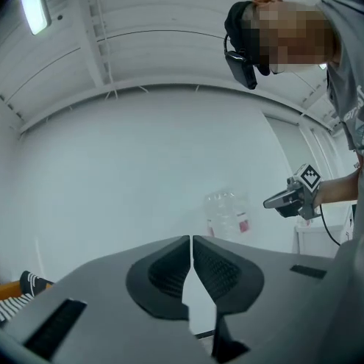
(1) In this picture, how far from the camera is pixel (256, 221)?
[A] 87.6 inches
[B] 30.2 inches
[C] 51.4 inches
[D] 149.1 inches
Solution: B
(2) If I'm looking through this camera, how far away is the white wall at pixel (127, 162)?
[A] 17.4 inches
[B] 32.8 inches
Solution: B
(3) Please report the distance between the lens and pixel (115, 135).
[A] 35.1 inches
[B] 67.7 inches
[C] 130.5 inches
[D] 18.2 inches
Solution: A
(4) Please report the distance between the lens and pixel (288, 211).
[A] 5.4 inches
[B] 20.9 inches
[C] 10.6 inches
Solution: C
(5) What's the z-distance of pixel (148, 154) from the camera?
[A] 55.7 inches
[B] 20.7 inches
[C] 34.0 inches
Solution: C
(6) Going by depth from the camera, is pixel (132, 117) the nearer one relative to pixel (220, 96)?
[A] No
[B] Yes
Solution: B
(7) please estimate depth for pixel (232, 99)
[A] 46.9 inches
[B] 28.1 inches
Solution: A
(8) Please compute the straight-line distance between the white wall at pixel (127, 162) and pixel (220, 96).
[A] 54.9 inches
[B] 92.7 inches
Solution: A
